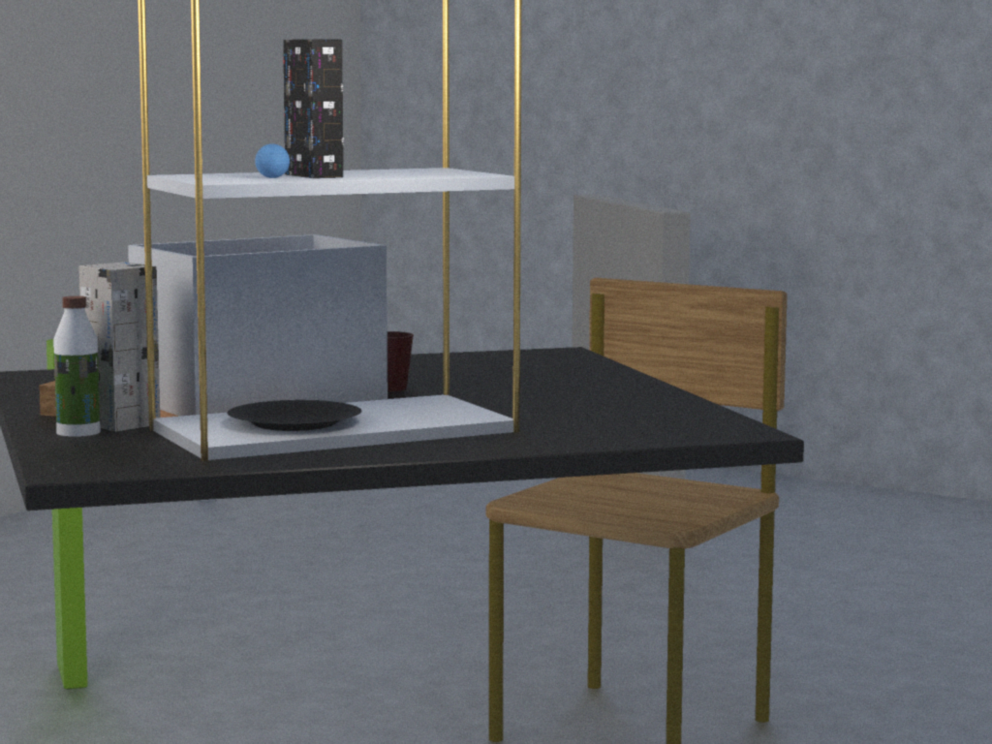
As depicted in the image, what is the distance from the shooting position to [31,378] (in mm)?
2978

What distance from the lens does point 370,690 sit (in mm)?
4060

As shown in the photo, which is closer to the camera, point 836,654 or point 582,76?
point 836,654

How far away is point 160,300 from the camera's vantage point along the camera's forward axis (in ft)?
8.816

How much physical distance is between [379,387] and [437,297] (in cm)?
398.4

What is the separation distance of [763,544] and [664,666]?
53.0 centimetres

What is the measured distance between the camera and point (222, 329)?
2634mm

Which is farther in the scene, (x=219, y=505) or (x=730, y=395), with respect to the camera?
(x=219, y=505)

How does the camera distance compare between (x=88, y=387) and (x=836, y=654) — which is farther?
(x=836, y=654)

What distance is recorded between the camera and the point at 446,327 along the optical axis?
107.65 inches

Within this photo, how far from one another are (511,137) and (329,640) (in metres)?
2.558

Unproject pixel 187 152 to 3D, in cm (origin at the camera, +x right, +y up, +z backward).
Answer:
(-95.4, 67.8, -609.6)

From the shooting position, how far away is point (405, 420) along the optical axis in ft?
8.384

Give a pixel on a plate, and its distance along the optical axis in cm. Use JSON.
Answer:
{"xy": [294, 414], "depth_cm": 257.9}

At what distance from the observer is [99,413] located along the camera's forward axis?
2550 millimetres

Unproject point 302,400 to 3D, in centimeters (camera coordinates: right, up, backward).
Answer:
(-25.6, -3.8, -261.4)

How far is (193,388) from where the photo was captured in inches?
103.45

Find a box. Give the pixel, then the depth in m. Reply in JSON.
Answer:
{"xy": [313, 108], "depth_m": 2.445}

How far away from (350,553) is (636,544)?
2.513ft
